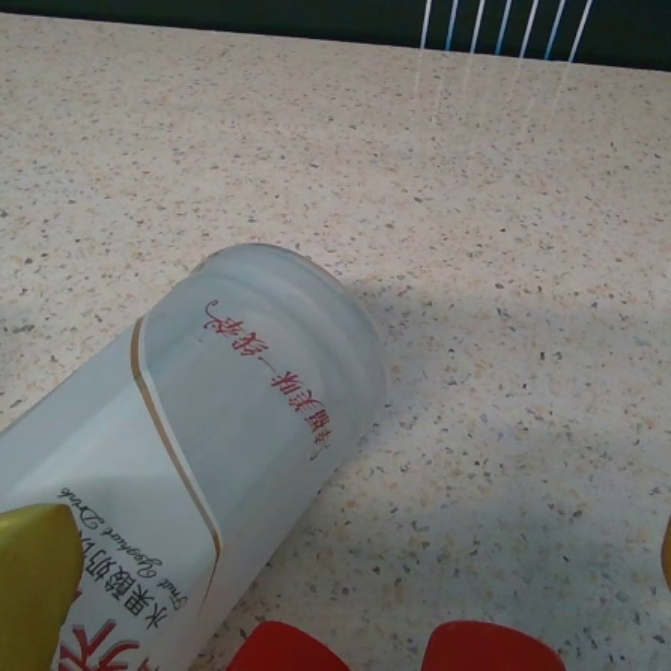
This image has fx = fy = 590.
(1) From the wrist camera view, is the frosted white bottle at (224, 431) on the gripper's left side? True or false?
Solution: true
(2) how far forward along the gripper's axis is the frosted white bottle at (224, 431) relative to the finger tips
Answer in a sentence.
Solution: In the pointing direction, the distance still to close between the jaws and the frosted white bottle at (224, 431) is 39mm.
